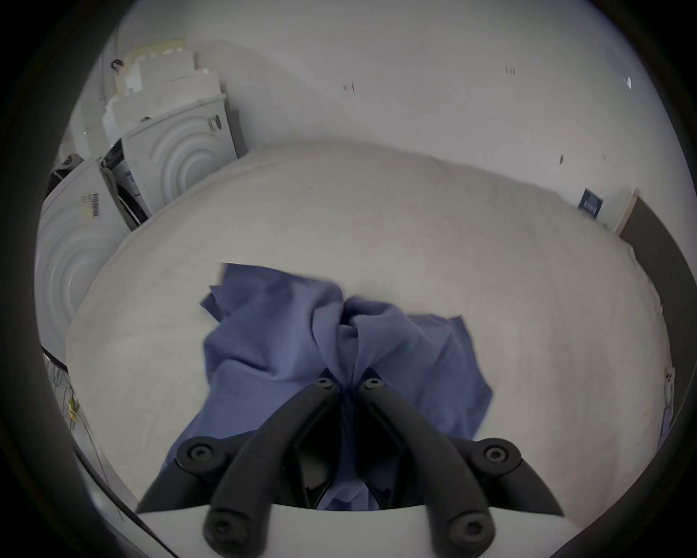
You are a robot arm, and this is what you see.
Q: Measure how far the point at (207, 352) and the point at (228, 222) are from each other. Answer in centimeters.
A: 28.9 cm
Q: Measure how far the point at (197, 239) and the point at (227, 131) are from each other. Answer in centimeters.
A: 81.5 cm
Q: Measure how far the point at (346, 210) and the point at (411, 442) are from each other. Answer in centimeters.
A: 36.8 cm
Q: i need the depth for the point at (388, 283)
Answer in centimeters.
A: 26.0 cm
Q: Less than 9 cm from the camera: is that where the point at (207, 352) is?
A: Nope
